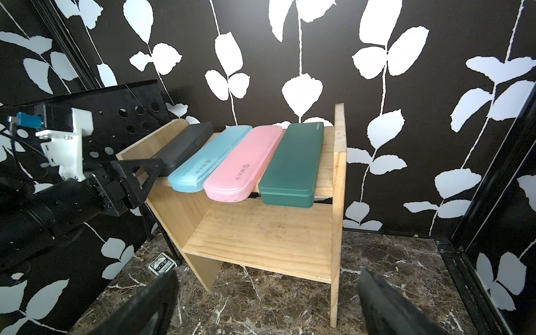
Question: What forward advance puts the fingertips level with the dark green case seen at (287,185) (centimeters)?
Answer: Roughly 13.7 centimetres.

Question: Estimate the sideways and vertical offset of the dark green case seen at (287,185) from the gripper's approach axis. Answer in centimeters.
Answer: Right 2.6 centimetres, then down 2.8 centimetres.

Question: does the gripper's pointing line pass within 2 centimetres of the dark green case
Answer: No.

